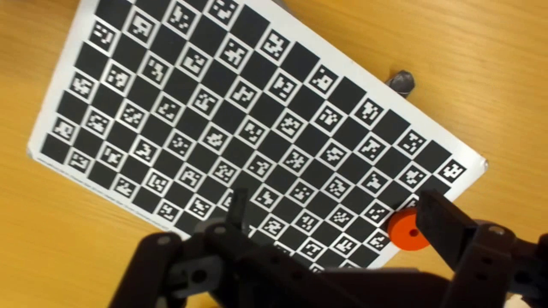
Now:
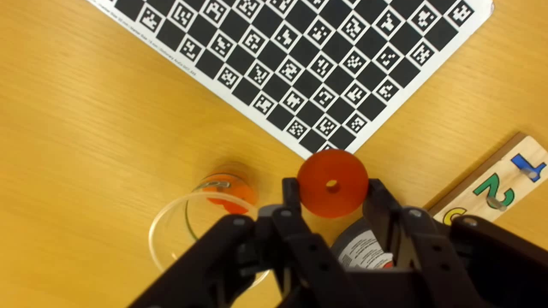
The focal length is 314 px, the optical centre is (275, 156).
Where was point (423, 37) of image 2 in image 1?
[413, 193]
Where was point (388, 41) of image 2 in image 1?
[375, 198]
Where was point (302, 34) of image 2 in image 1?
[283, 194]
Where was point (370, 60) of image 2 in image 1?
[358, 215]
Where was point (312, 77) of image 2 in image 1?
[297, 231]
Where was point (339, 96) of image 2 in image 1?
[327, 247]
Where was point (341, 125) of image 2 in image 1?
hidden
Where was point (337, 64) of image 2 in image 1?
[323, 219]
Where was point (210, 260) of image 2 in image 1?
on the gripper
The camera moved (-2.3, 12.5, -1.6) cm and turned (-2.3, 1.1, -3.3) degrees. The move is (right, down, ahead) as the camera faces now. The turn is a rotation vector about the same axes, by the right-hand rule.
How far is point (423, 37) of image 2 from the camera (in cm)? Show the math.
Same point in image 1: (413, 193)
Lens distortion: small
Without the rotation = (413, 193) rotated by (2.3, -1.1, 3.3) degrees = (403, 188)
Parallax in y = 188 − 37 = 151 px
Pixels from centre = 188 − 156 = 32 px
Depth = (focal length × move down − pixels from centre × move ahead) ÷ parallax = (314 × 12.5 − 32 × (-1.6)) ÷ 151 = (3925 − (-51.2)) ÷ 151 = 3976.2 ÷ 151 = 26.3 cm
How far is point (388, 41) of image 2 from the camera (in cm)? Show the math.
Same point in image 1: (375, 198)
Lens distortion: small
Without the rotation = (375, 198) rotated by (2.3, -1.1, 3.3) degrees = (366, 190)
Parallax in y = 190 − 41 = 149 px
Pixels from centre = 190 − 156 = 34 px
Depth = (focal length × move down − pixels from centre × move ahead) ÷ parallax = (314 × 12.5 − 34 × (-1.6)) ÷ 149 = (3925 − (-54.4)) ÷ 149 = 3979.4 ÷ 149 = 26.7 cm
